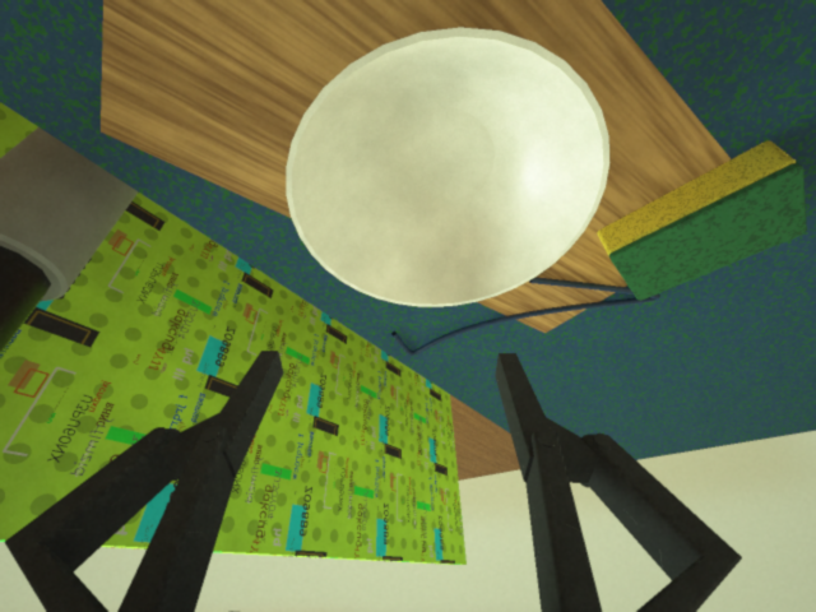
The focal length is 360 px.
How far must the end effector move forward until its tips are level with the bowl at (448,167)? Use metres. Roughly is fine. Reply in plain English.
In the pointing direction, the distance still to close between the jaws and the bowl at (448,167) is 0.15 m.
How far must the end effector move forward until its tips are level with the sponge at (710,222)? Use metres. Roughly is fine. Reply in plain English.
In the pointing direction, the distance still to close between the jaws and the sponge at (710,222) is 0.14 m.
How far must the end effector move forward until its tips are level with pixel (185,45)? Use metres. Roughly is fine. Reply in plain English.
In the pointing direction, the distance still to close between the jaws and pixel (185,45) is 0.12 m.
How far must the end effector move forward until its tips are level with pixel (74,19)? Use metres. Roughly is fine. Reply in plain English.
In the pointing direction, the distance still to close between the jaws and pixel (74,19) is 0.12 m.
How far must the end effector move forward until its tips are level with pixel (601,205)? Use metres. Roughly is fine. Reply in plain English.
In the pointing direction, the distance still to close between the jaws and pixel (601,205) is 0.17 m.
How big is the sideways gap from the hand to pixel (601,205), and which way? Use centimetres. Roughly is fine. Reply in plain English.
Measured sideways from the fingers, the position of pixel (601,205) is 15 cm to the right.
